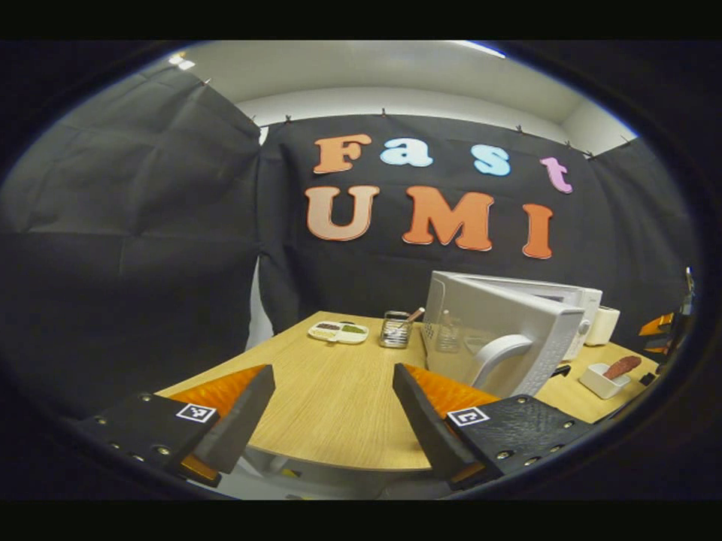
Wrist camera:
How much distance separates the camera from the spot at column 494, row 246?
935 mm
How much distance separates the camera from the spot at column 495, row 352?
161 mm
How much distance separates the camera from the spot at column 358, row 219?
1034 mm
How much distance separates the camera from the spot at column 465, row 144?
978 mm
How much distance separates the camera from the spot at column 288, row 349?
530 mm
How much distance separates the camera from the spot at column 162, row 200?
601 mm
